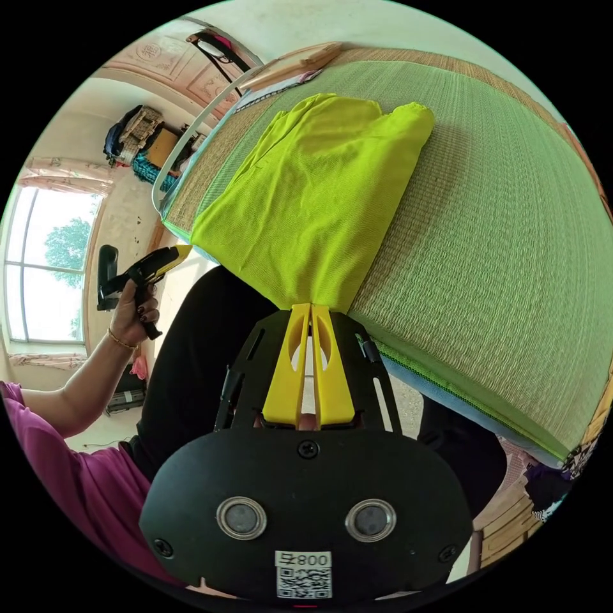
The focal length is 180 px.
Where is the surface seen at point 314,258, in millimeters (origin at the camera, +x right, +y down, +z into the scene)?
(10, -51, 166)

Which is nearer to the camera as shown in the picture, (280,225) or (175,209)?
(280,225)

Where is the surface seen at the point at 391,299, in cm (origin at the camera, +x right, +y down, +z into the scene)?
(7.9, -1.1, 15.1)

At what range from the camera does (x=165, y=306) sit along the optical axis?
1718mm

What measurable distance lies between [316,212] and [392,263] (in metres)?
0.091

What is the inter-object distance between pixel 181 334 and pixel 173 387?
0.256ft

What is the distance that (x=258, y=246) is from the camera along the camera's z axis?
19.3 centimetres

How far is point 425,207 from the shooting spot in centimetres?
13.7

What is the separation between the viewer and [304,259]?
0.552 ft

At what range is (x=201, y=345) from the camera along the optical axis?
219 millimetres

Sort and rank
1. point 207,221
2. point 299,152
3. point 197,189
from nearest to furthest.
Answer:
point 299,152 < point 207,221 < point 197,189

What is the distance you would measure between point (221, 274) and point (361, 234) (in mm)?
217

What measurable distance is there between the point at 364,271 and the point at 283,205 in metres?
0.120

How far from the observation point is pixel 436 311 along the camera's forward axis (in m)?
0.131

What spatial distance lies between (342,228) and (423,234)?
8.0 centimetres

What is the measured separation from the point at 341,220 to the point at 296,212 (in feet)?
0.184

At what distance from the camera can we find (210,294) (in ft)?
0.803

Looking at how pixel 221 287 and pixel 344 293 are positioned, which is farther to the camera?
pixel 221 287

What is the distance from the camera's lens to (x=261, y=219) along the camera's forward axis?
0.191 m

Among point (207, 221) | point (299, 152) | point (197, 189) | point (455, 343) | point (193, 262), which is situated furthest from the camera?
point (193, 262)

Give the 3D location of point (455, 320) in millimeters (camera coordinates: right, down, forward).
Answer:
(133, 8, 123)

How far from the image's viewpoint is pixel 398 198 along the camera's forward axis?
145 millimetres
